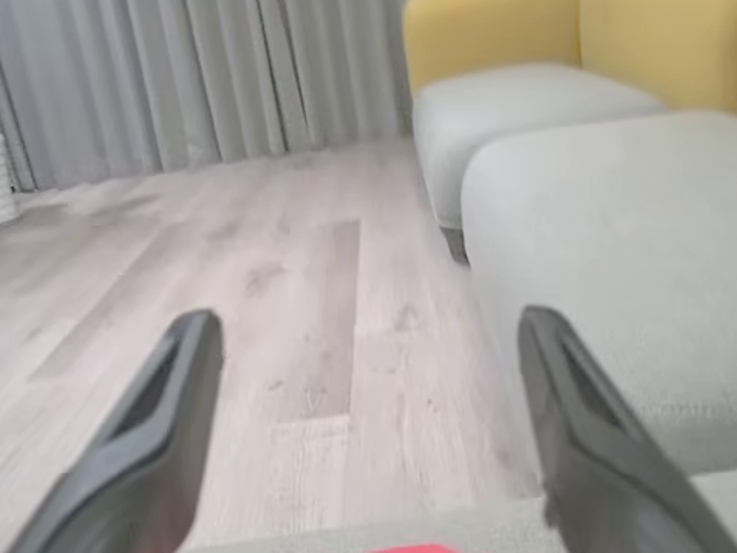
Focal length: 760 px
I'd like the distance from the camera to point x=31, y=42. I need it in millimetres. approximately 3524 millimetres
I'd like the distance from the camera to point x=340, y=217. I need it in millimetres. approximately 2478 millimetres
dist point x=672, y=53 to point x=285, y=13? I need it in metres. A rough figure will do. approximately 2.13 metres
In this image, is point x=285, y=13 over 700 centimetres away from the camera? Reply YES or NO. NO
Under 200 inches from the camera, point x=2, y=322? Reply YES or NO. YES
